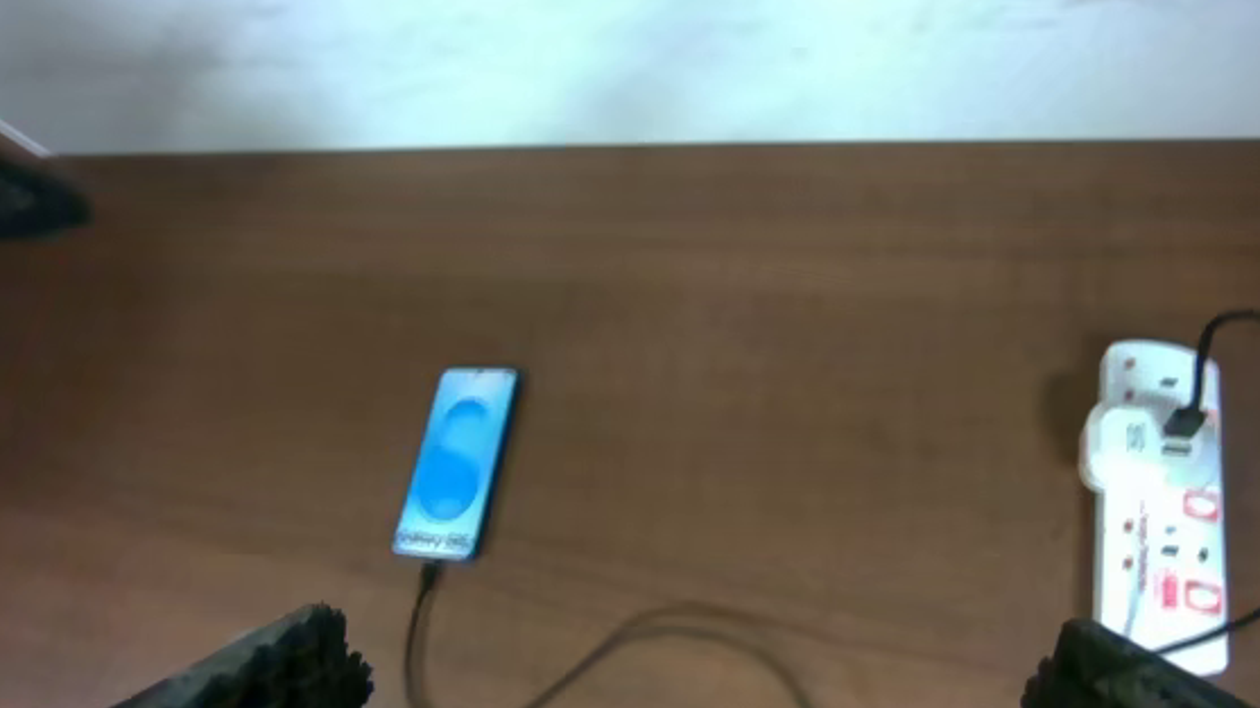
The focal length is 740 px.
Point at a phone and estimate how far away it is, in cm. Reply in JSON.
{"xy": [451, 487], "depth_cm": 58.0}
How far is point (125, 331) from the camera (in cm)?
76.2
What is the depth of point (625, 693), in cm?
49.4
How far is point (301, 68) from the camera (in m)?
0.692
